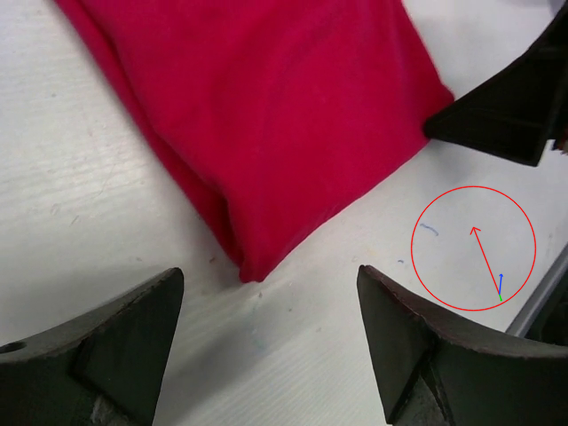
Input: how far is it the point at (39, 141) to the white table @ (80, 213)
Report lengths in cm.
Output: about 3.0 centimetres
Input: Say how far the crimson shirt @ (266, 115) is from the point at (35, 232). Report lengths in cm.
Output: about 11.5 centimetres
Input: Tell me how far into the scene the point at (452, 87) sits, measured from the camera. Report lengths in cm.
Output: about 30.8 centimetres
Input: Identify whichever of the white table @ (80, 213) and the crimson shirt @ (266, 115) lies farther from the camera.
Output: the crimson shirt
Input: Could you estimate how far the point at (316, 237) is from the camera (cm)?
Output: about 20.0 centimetres
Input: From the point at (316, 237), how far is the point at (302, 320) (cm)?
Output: about 4.7 centimetres
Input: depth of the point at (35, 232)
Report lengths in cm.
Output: about 12.3 centimetres
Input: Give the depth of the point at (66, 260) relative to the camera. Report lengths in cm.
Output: about 12.8 centimetres
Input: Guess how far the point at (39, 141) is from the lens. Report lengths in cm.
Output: about 12.6 centimetres
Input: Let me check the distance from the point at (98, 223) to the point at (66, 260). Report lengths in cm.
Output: about 1.8 centimetres
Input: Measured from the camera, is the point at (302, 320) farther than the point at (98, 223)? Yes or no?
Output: yes
